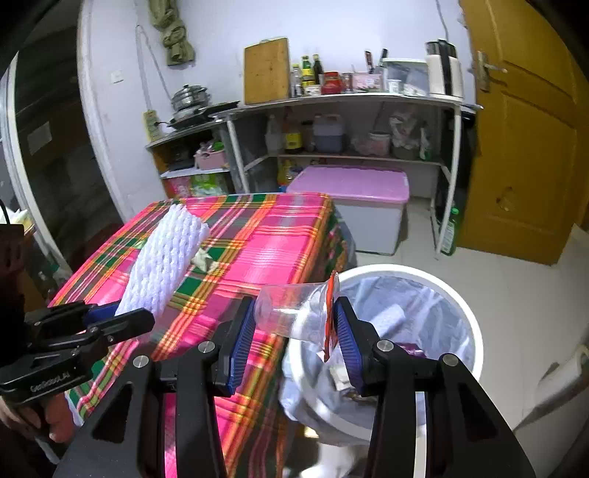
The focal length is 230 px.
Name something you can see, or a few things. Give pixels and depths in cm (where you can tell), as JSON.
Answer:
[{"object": "white trash bin", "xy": [468, 320], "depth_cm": 21.8}, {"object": "clear plastic cup", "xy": [295, 313]}, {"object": "purple lid", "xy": [353, 184], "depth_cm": 94.2}, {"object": "yellow door", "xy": [530, 140]}]

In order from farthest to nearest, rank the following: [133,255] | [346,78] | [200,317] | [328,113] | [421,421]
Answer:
[328,113], [346,78], [133,255], [200,317], [421,421]

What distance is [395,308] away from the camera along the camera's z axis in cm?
30.2

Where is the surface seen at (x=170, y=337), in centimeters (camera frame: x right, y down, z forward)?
(-15.3, 11.3, 23.6)

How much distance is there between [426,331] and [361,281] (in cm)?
14.5

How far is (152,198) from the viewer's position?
1.362m

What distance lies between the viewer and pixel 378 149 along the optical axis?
101.7cm

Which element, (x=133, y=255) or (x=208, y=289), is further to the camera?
(x=133, y=255)

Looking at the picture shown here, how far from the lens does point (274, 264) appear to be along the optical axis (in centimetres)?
31.9

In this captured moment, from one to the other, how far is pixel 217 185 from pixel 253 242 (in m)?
1.069

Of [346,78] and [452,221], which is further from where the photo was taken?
[346,78]

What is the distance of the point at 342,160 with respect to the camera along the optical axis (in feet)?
3.921

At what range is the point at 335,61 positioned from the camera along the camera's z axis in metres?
0.917

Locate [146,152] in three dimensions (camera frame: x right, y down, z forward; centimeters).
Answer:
(-100.5, -65.2, 121.3)

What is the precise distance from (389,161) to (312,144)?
440mm

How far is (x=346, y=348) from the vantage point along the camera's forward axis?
8.8 centimetres

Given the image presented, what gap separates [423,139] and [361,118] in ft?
1.269

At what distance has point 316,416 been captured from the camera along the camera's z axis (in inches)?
7.25
